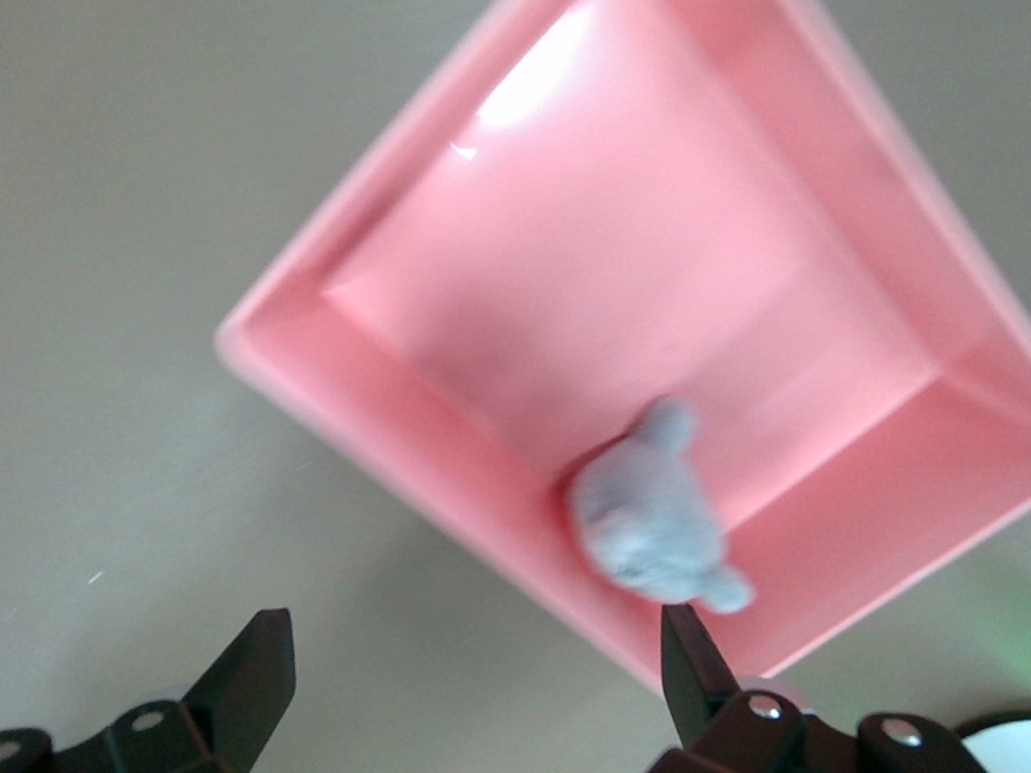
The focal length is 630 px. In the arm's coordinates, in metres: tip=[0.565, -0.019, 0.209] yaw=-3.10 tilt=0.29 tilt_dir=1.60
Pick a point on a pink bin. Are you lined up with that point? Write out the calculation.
Pink bin: at (645, 274)
Where the gripper would land: (498, 346)
Gap right in the picture ~ 0.082 m
Gap up in the picture ~ 0.042 m
Picture right, in the arm's axes = (cos(yaw), sin(yaw)) = (cos(-3.10), sin(-3.10)) = (-0.999, -0.042)
Picture up, in the arm's axes = (-sin(yaw), cos(yaw)) = (0.042, -0.999)
Move = gap right * picture right + gap up * picture up = 0.082 * (-0.999, -0.042) + 0.042 * (0.042, -0.999) = (-0.080, -0.045) m
Goal = tip + move = (0.565, -0.019) + (-0.080, -0.045) = (0.485, -0.064) m
Length of the move = sqrt((-0.080)**2 + (-0.045)**2) = 0.092 m
Lined up (within 0.02 m)? 0.092 >= 0.02, so no
